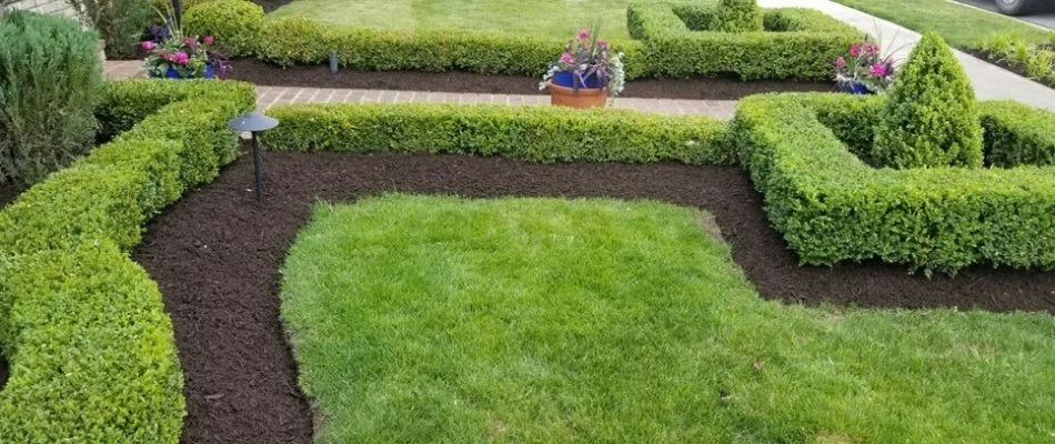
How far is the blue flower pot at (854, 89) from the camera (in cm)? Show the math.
Edges: (839, 88), (873, 91)
Physical span ≈ 32.2 cm
Span in the image = √((873 − 839)² + (91 − 88)²) = 34 px
Focal length ≈ 810 px
Depth = focal length × physical span / span in the image = 810 × 32.2 / 34 = 767.1 cm
